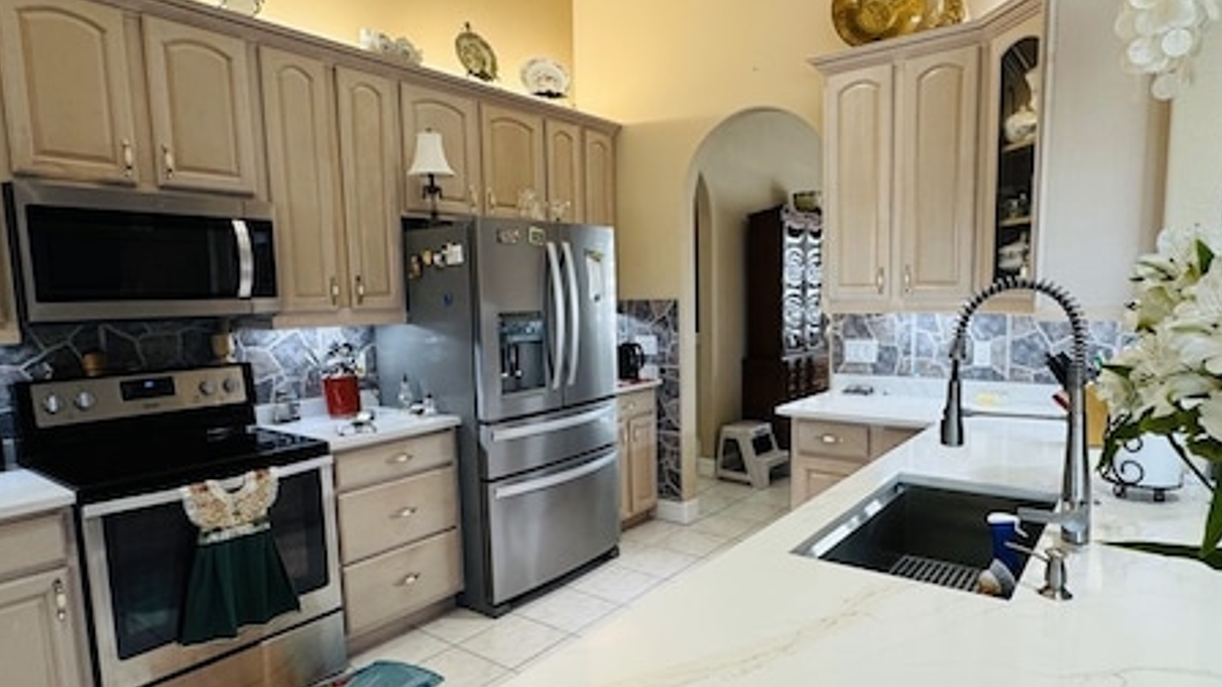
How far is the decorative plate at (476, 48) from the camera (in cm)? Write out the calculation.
Endpoints: (463, 23), (498, 79)
Physical span ≈ 34.9 cm
Span in pixels = √((498 − 463)² + (79 − 23)²) = 66 px
Focal length ≈ 710 px
Depth = focal length × physical span ÷ span in pixels = 710 × 34.9 ÷ 66 = 375.4 cm
